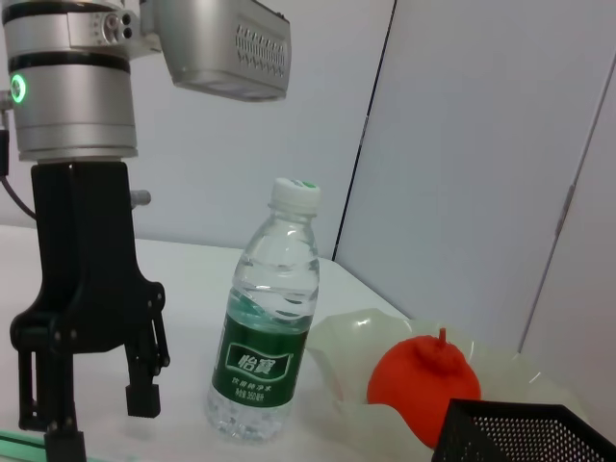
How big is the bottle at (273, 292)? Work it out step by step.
True span: about 18.0 cm
Opposite edges: (237, 438), (302, 182)
Apparent span = sqrt((302 - 237)^2 + (438 - 182)^2) = 264 px
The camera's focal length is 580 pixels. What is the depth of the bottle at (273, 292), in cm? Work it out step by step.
Depth = focal length * true span / apparent span = 580 * 18.0 / 264 = 39.5 cm
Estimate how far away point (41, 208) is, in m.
0.275
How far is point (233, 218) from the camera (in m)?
0.849
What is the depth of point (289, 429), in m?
0.428
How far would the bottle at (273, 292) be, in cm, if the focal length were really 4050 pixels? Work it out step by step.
Depth = focal length * true span / apparent span = 4050 * 18.0 / 264 = 276.1 cm
